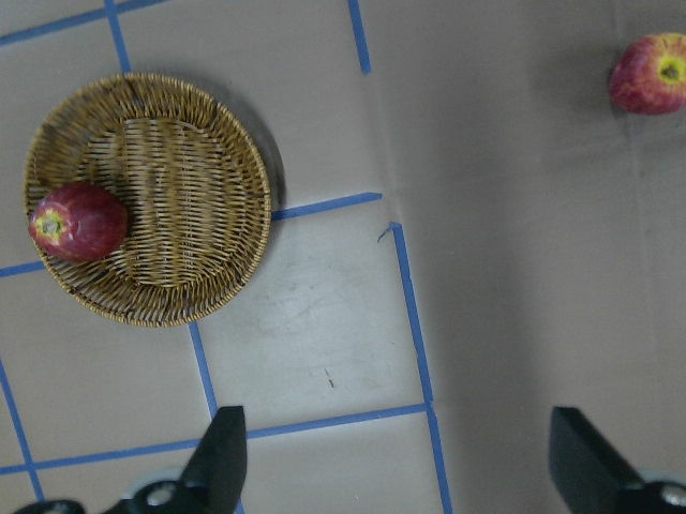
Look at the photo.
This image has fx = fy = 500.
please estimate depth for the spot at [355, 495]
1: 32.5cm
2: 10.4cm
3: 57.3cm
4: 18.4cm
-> 3: 57.3cm
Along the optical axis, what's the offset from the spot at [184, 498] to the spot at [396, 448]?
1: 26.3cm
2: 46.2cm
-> 2: 46.2cm
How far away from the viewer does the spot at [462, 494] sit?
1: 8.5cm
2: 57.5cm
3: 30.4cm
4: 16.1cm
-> 2: 57.5cm
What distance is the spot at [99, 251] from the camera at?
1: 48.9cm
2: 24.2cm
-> 1: 48.9cm
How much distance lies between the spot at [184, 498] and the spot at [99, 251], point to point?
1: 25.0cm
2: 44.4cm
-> 2: 44.4cm
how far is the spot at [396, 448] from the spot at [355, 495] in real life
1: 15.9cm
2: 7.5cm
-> 2: 7.5cm
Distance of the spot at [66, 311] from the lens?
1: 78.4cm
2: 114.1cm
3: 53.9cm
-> 3: 53.9cm
